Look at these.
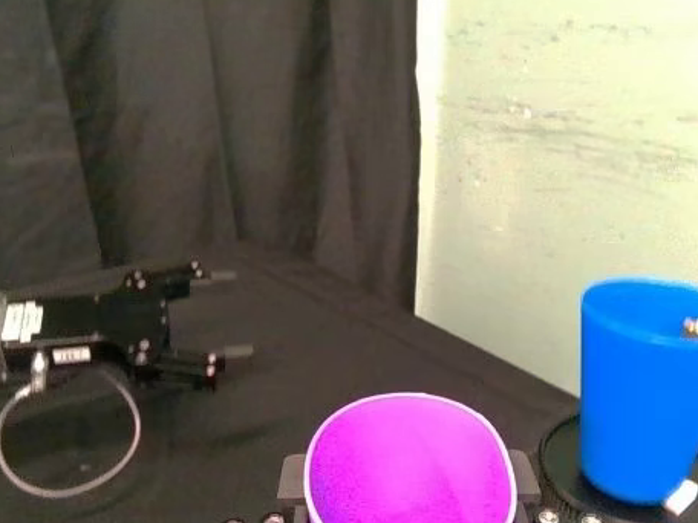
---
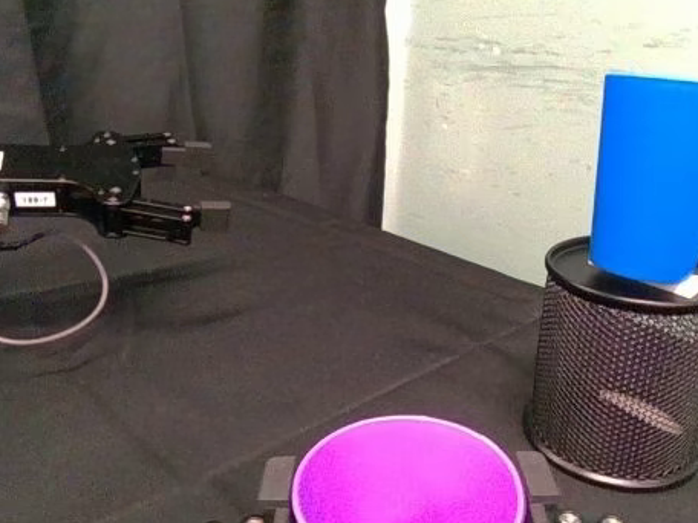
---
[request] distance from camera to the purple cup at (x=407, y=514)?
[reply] 16.7 centimeters.
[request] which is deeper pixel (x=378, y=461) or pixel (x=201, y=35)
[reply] Pixel (x=201, y=35).
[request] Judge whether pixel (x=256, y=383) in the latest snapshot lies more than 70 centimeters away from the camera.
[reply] No.
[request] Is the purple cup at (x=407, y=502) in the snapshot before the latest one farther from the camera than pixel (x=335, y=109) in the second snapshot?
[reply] No.
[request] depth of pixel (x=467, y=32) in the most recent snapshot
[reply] 87.4 centimeters.
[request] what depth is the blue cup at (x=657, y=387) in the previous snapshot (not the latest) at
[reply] 21.9 centimeters.
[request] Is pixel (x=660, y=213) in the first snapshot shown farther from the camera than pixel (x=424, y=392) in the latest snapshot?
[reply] Yes.
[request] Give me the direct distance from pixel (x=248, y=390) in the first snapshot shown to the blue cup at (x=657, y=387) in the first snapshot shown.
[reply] 37.7 centimeters.
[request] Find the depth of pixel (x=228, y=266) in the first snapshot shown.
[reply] 82.1 centimeters.
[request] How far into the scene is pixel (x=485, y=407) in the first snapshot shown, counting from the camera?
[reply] 49.3 centimeters.
